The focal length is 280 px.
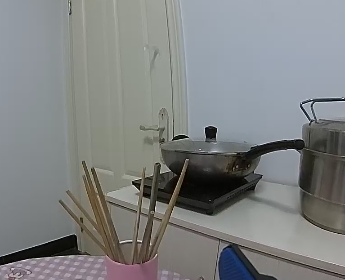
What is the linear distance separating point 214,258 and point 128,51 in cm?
112.5

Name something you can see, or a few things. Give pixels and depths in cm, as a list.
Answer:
- lidded wok [208, 154]: 71.8 cm
- white counter [267, 222]: 61.0 cm

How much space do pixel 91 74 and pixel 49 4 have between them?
2.170 ft

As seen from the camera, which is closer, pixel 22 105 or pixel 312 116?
pixel 312 116

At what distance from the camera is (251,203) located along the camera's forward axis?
0.749 metres

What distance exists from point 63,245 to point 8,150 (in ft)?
2.677

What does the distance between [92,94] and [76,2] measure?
0.672 m

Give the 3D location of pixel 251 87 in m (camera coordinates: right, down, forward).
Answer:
(0.300, -0.196, 1.000)

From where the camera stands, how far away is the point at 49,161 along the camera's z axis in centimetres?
172.3

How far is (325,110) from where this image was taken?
2.726 ft

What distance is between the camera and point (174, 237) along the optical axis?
646 mm

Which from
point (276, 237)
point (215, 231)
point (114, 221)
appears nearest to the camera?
point (276, 237)

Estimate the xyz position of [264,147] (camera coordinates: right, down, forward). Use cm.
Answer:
(21.8, 1.3, 63.0)

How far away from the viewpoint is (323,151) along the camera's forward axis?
564 millimetres

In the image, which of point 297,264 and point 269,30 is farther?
point 269,30

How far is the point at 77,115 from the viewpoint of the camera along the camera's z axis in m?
1.739

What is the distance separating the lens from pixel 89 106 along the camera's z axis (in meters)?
1.647

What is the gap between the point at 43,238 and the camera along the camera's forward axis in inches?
67.00
